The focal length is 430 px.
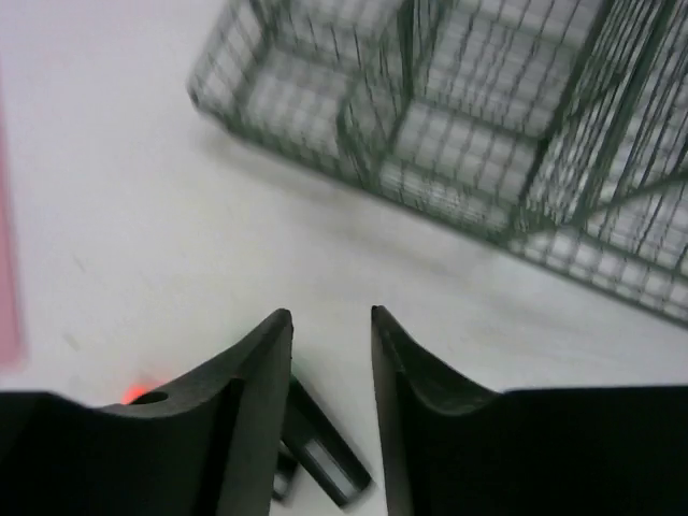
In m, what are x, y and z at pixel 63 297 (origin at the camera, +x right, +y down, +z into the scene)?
(-0.174, 0.022, 0.259)

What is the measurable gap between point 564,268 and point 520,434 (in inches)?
8.82

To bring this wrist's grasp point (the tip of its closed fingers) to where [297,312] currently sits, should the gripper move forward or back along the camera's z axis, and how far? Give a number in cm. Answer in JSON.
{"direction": "forward", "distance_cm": 9.6}

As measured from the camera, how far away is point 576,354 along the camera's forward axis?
0.750ft

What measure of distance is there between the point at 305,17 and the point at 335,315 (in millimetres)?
176

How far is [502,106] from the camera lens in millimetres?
237

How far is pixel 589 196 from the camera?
229mm

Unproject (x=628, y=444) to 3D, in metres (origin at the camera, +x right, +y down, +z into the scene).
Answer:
(0.021, 0.014, 0.031)

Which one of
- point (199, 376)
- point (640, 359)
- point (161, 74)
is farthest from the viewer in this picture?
point (161, 74)

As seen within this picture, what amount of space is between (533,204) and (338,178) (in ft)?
0.359

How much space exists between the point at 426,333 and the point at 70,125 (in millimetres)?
253

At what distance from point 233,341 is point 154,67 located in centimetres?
17.5

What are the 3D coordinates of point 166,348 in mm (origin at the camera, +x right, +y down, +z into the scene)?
(-107, 52, 252)

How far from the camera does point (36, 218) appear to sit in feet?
0.863

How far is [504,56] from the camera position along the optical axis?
0.238 m

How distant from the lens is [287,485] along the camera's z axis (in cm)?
23.3

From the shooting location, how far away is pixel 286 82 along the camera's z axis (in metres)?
0.250

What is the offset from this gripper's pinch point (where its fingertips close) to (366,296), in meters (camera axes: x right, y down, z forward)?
(0.016, 0.001, 0.092)

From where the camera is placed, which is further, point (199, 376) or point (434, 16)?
point (434, 16)

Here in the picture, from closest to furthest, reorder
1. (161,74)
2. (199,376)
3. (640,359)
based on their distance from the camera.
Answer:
1. (199,376)
2. (640,359)
3. (161,74)

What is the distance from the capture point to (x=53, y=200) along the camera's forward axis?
0.262 meters

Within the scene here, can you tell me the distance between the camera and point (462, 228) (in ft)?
0.778

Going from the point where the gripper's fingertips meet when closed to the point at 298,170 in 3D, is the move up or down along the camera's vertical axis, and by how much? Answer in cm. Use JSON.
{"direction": "up", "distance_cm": 7.2}

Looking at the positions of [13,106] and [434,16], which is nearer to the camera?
[434,16]

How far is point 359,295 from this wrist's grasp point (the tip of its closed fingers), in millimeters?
94
